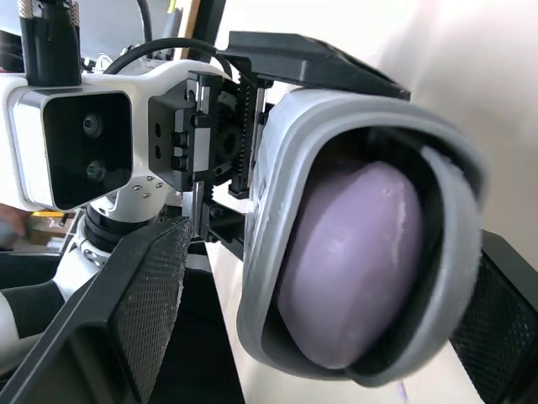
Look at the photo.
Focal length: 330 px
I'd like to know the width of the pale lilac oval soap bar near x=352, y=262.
Approx. 2.4 centimeters
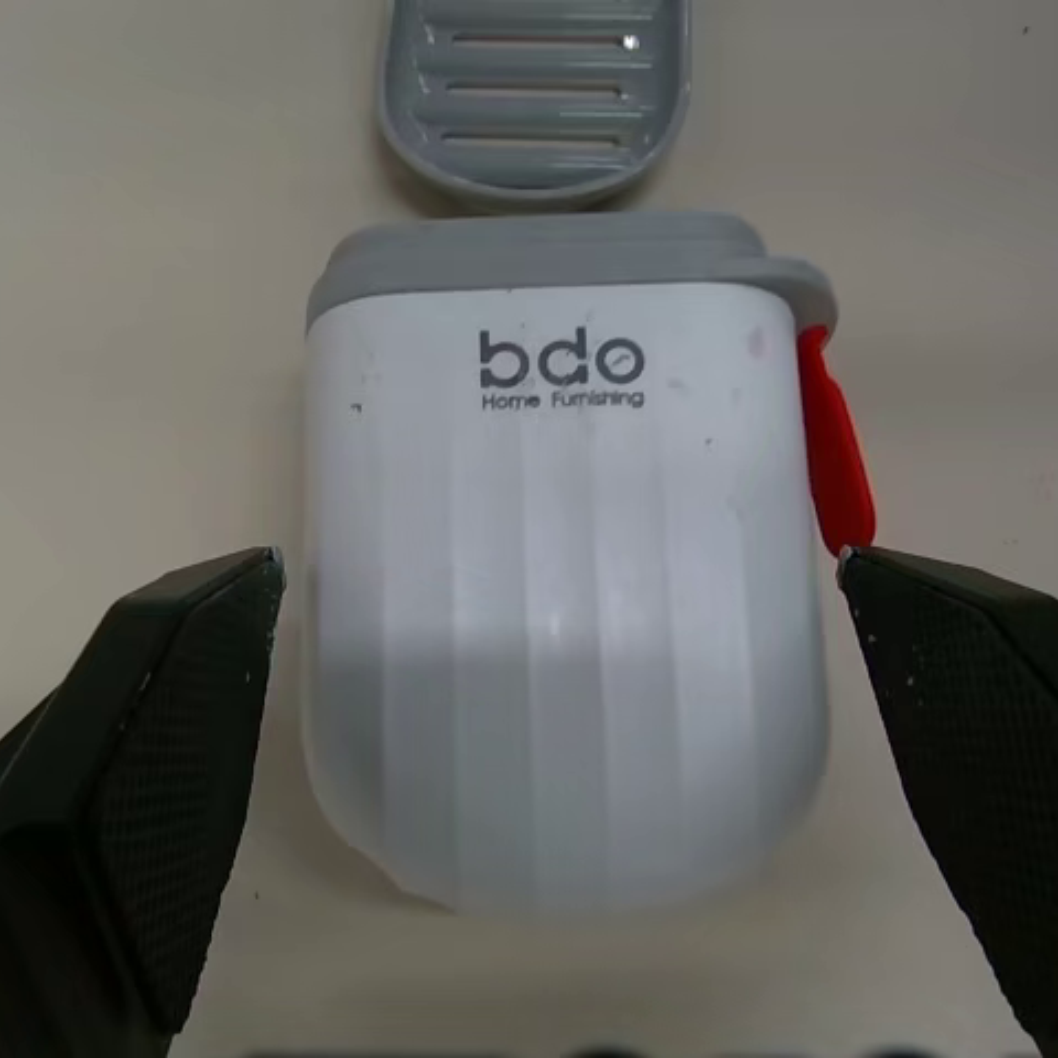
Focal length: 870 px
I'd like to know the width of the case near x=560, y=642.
Approx. 6.0 centimeters
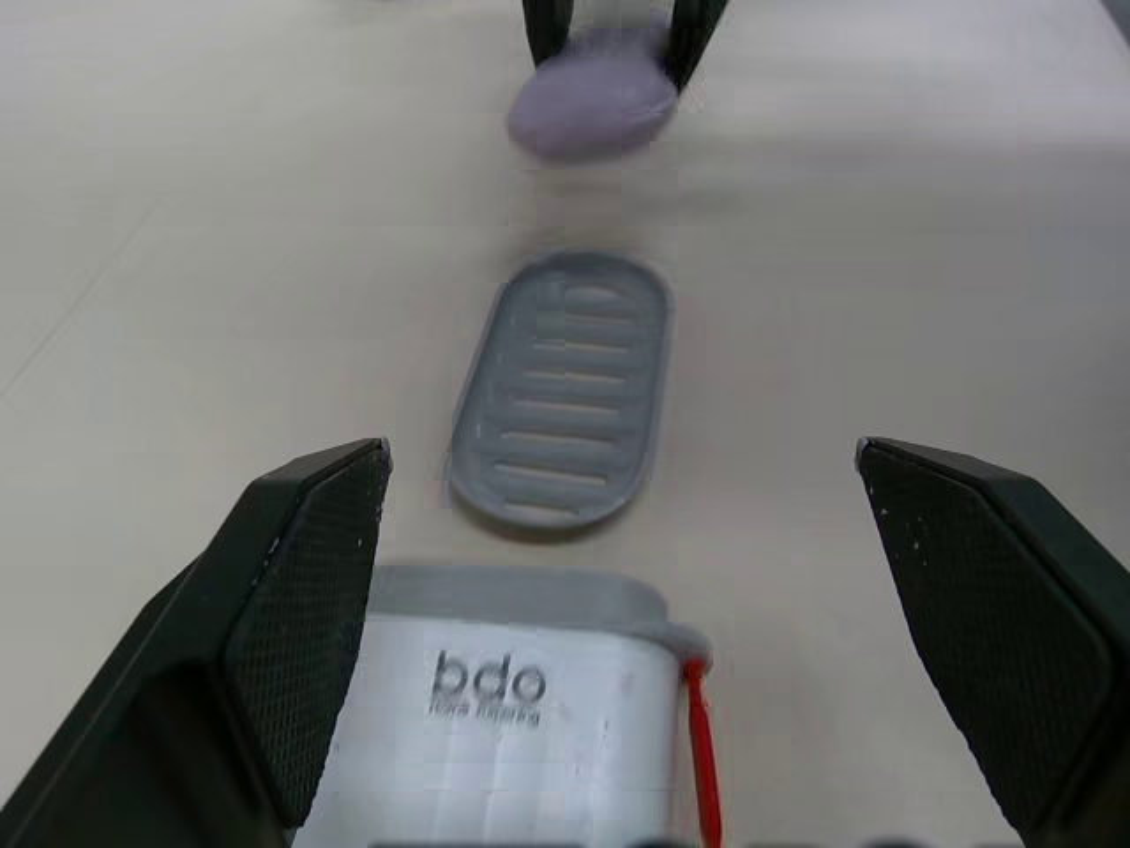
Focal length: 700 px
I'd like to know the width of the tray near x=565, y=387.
Approx. 5.8 centimeters
